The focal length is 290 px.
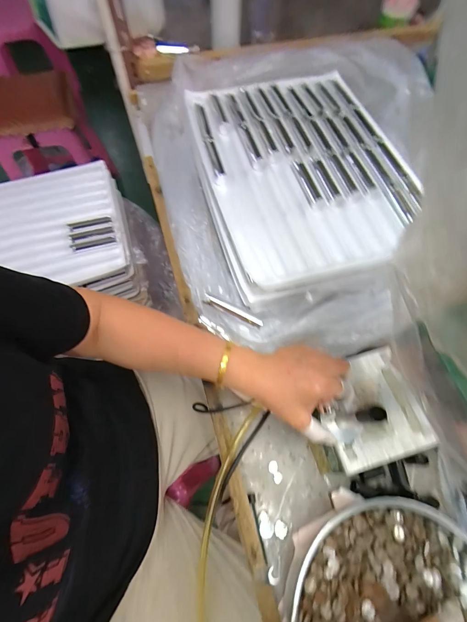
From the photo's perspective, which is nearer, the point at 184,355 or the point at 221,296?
the point at 184,355

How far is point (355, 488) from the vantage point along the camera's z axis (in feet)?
1.148

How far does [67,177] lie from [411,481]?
0.900 metres

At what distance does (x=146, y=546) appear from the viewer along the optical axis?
35.9 centimetres

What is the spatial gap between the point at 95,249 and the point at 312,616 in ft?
2.158

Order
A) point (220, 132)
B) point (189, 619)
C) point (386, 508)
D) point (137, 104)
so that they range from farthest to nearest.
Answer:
point (137, 104) > point (220, 132) > point (189, 619) > point (386, 508)

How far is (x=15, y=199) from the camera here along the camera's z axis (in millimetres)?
681

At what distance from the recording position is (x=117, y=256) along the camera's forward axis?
608 millimetres

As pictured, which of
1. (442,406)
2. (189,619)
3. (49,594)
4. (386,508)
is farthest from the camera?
(189,619)

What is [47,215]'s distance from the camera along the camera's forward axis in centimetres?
66.2

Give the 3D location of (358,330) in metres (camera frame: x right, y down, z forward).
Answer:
(0.171, 0.027, 0.393)

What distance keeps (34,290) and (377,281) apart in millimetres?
402

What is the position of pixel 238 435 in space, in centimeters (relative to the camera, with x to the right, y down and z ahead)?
(0.6, 15.6, 36.0)

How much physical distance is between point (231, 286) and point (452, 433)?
13.27 inches

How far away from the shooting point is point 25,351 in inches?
9.61

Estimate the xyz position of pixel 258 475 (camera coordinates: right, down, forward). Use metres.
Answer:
(0.032, 0.209, 0.365)

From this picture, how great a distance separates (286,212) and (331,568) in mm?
435

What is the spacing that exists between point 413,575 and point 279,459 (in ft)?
0.559

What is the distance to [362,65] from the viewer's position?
22.68 inches

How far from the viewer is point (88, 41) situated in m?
0.594

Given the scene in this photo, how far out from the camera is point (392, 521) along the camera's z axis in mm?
316

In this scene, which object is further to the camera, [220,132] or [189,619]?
[220,132]

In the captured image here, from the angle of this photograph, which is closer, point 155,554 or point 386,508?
point 386,508
